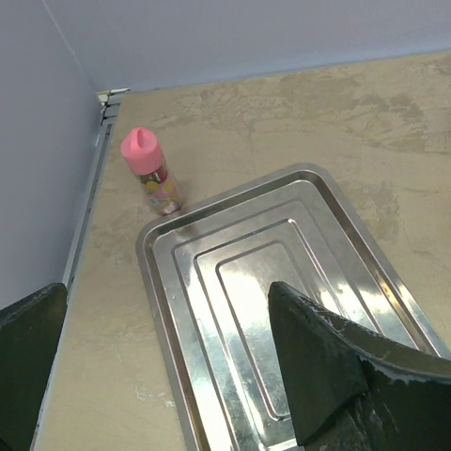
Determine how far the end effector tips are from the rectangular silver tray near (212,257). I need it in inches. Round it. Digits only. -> 12
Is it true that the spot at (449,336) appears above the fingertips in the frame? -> no
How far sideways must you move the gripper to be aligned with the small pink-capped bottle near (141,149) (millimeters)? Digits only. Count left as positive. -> 38
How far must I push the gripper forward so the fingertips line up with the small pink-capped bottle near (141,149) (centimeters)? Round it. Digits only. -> 24
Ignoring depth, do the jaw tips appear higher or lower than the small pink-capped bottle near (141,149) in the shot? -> lower
